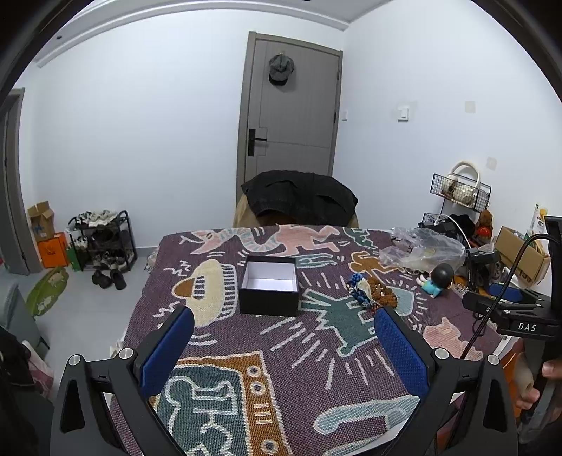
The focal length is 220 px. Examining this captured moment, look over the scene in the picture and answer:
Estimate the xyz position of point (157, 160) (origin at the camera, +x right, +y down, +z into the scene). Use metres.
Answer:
(-1.035, -0.691, 1.473)

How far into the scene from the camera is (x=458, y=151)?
0.713 meters

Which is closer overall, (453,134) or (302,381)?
(302,381)

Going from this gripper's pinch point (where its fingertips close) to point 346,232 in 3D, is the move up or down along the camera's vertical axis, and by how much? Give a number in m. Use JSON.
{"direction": "up", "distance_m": 0.076}

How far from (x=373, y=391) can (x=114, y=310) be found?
1.639 metres

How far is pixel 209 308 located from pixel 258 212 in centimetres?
48.7

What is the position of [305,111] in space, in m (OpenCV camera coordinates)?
(0.202, -1.158, 1.629)

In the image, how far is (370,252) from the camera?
640mm

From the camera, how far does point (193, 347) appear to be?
295mm

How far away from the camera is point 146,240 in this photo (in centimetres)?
174.5

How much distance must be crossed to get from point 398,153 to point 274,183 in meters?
0.863

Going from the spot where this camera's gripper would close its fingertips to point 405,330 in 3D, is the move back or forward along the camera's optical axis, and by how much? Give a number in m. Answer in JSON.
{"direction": "back", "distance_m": 0.046}

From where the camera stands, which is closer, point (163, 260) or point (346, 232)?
point (163, 260)

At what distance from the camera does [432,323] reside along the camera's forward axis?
0.357 metres

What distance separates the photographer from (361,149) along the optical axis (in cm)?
148.5

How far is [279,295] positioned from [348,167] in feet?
5.304

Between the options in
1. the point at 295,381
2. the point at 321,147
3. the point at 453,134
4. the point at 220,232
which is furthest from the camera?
the point at 321,147

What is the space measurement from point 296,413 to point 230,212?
181.4 centimetres

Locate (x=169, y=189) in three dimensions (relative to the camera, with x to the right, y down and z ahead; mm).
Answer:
(-959, -464, 1621)

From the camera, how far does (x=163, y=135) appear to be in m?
1.401

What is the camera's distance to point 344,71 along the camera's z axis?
4.780 feet

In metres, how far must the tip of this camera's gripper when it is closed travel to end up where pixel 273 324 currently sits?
0.257

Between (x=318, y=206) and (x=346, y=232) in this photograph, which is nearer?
(x=346, y=232)

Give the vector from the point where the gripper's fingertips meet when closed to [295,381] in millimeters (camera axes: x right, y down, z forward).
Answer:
(19, 160, 131)

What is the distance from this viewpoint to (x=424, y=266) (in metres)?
0.488

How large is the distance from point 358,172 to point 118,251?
213.8 cm

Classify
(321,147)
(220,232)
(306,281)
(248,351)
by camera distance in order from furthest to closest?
1. (321,147)
2. (220,232)
3. (306,281)
4. (248,351)
